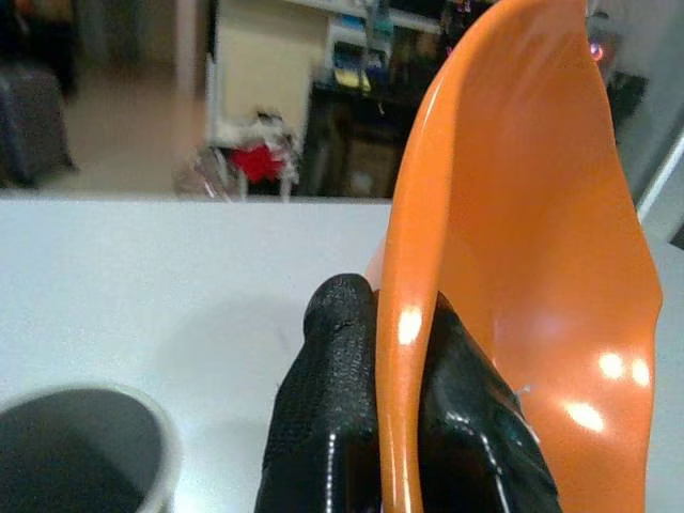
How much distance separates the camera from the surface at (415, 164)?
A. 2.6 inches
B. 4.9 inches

A

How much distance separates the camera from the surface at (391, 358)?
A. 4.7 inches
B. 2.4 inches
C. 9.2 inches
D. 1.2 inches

B

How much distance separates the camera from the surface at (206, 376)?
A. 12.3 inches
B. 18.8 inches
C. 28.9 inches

A

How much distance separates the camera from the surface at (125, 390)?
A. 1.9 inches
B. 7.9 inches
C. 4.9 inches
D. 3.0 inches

B

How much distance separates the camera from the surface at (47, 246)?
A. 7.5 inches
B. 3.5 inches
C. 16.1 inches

C

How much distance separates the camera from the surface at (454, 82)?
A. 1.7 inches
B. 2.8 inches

B

